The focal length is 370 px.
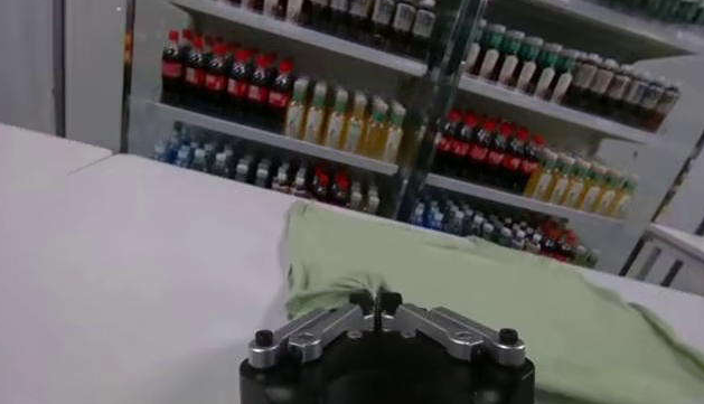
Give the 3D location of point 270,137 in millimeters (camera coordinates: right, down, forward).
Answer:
(-287, -227, 1302)

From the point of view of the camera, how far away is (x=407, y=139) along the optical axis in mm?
1331

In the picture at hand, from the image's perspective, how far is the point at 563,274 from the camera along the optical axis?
0.652m

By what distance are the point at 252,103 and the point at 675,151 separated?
158.4 centimetres

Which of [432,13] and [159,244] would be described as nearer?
[159,244]

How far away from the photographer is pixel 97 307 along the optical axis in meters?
0.302

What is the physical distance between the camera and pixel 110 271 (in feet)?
1.125

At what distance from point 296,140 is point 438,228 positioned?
2.133ft

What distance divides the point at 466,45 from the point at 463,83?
16.1cm

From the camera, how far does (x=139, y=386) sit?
25.4 cm

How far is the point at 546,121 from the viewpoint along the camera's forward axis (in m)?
1.692

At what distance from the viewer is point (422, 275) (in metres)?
0.518

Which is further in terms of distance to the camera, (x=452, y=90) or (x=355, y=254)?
(x=452, y=90)

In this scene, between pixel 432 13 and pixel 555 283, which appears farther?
pixel 432 13

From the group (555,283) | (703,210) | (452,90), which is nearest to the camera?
(555,283)

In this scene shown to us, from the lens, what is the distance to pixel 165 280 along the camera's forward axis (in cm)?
35.6

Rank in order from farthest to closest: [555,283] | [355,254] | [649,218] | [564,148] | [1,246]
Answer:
[564,148], [649,218], [555,283], [355,254], [1,246]

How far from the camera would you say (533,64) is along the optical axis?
132.8 cm

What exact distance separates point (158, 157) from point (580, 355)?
1352 mm

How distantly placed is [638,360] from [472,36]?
3.307 feet

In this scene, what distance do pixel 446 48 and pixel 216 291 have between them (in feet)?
3.545

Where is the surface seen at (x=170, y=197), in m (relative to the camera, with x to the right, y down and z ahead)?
(-0.249, -0.006, 0.506)

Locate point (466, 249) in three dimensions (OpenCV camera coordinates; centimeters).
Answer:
(19.9, 8.2, 64.2)
